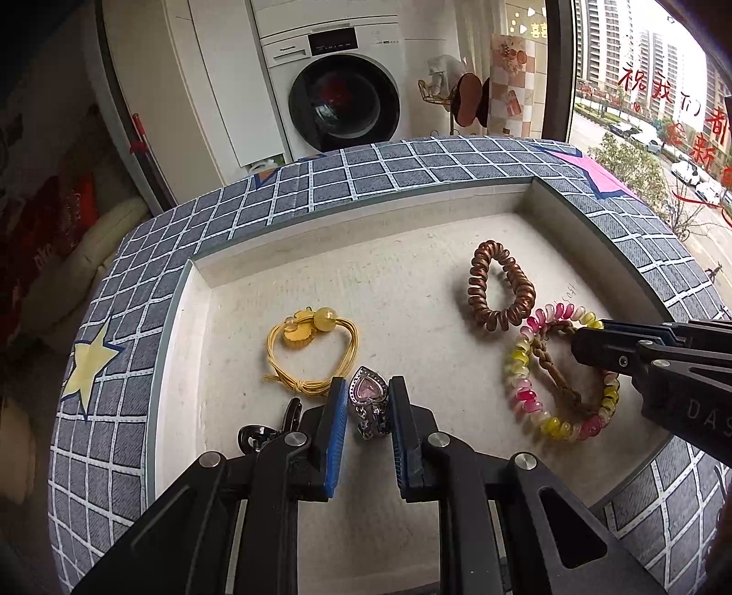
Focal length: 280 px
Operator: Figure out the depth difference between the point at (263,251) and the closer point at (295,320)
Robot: 1.4 in
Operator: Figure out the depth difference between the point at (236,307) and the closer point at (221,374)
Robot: 1.2 in
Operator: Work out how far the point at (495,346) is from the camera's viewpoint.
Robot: 5.4 in
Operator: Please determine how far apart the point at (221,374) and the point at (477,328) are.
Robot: 6.0 in
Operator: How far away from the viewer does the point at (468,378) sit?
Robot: 5.1 in
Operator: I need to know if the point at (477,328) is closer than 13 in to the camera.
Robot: yes
